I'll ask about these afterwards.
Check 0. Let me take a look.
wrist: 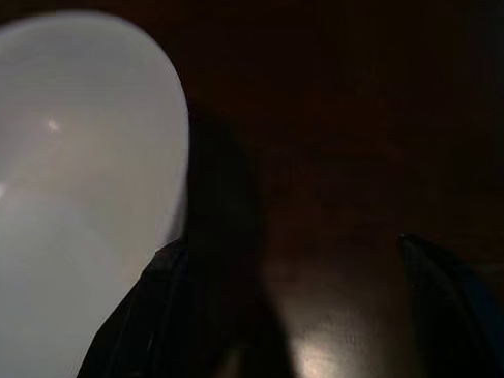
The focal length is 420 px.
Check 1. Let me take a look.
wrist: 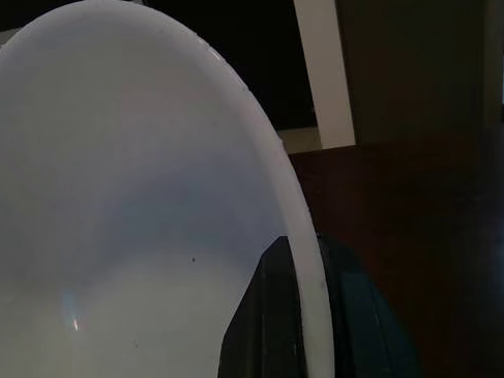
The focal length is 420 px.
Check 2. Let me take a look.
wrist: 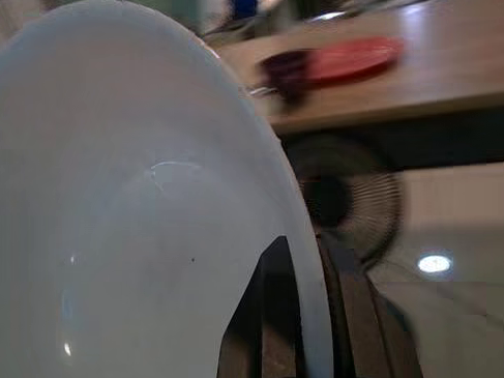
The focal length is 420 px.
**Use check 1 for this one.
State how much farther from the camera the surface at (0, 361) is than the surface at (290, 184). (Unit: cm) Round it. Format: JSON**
{"estimate_cm": 6}

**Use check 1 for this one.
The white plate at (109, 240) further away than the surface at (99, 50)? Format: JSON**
{"estimate": true}

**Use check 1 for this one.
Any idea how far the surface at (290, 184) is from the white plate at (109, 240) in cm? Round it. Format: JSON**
{"estimate_cm": 9}

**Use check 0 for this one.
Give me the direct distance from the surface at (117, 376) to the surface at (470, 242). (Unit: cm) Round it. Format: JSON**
{"estimate_cm": 11}

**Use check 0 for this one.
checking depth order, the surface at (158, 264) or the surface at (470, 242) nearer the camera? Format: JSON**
{"estimate": "surface at (158, 264)"}

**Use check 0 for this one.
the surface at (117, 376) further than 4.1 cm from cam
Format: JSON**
{"estimate": true}

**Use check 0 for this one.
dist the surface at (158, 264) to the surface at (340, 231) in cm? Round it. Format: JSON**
{"estimate_cm": 7}

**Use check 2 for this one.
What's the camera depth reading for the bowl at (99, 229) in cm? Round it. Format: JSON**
{"estimate_cm": 15}

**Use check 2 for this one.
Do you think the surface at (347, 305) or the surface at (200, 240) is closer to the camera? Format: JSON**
{"estimate": "surface at (347, 305)"}

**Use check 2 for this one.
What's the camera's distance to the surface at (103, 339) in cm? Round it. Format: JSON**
{"estimate_cm": 14}

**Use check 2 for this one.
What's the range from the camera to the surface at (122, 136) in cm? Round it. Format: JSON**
{"estimate_cm": 13}

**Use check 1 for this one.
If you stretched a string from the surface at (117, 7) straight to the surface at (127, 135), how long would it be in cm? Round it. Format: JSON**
{"estimate_cm": 4}

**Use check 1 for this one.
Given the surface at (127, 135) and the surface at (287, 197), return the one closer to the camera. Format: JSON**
{"estimate": "surface at (287, 197)"}

